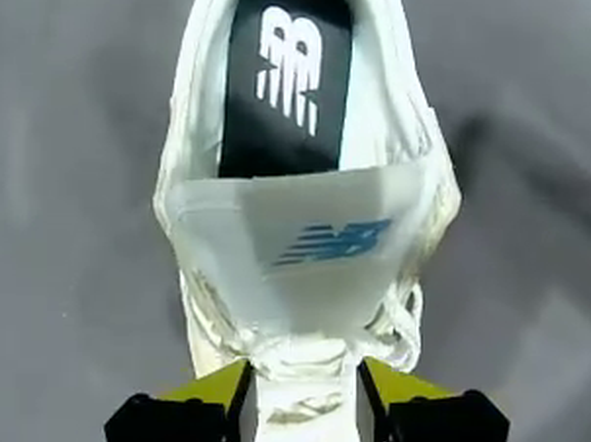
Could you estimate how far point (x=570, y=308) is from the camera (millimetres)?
248 mm

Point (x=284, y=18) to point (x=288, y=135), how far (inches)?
2.2 in

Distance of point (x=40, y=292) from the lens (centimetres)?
23.0 cm

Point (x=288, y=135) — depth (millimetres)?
189 mm

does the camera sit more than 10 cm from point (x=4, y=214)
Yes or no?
Yes

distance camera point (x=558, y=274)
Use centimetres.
24.5 cm

